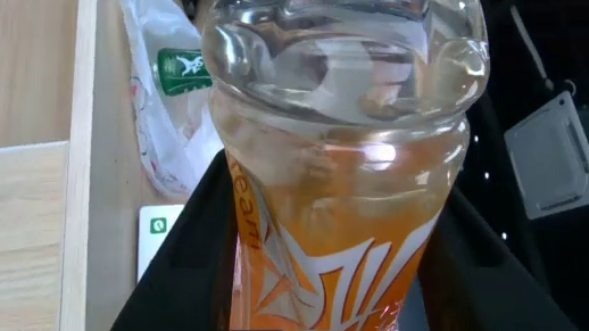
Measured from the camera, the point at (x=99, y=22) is 0.310 metres away.
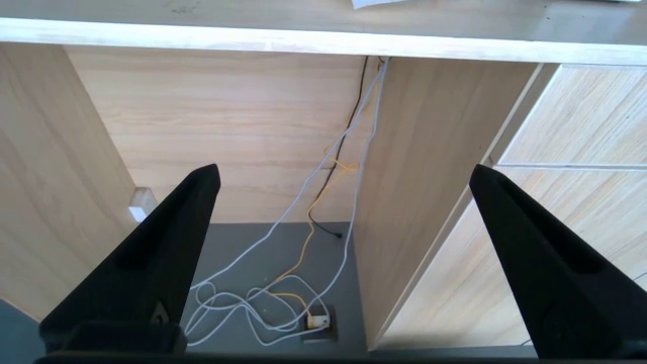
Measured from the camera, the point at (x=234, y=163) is 1.149 metres away.
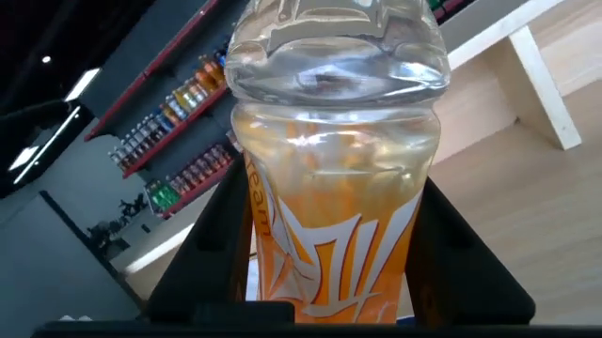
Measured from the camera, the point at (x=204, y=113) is 2.210 metres away.
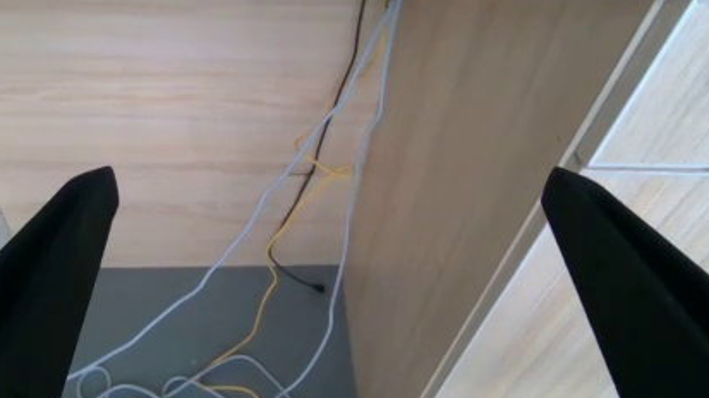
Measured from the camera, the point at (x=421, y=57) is 0.809 metres away.
